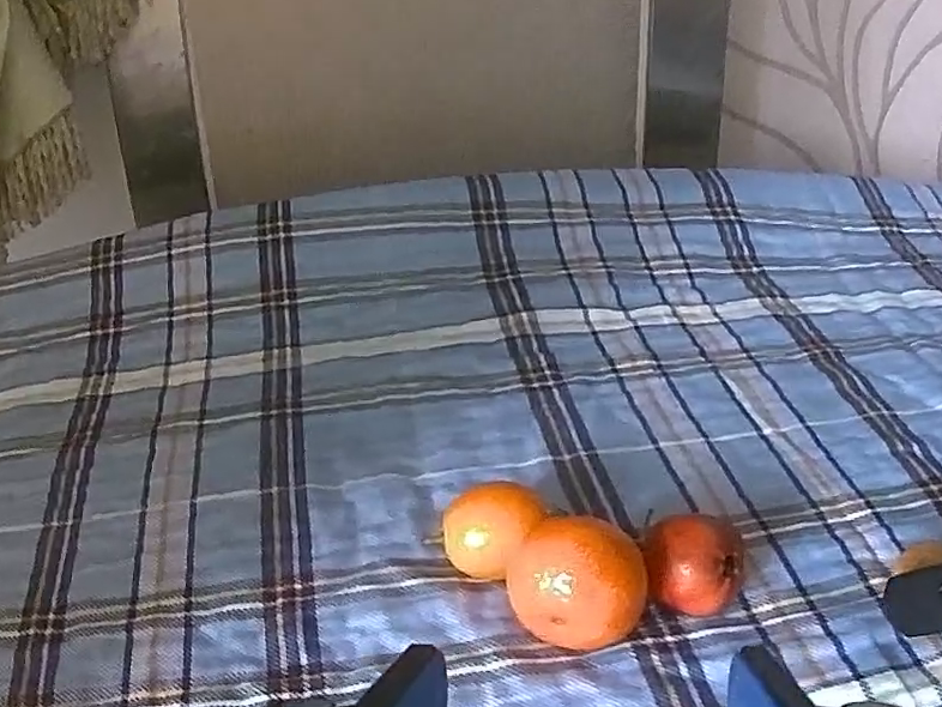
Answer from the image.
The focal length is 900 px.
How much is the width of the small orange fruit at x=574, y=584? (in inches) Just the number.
1.5
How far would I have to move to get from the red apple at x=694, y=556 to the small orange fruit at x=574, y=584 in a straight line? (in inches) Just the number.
1.5
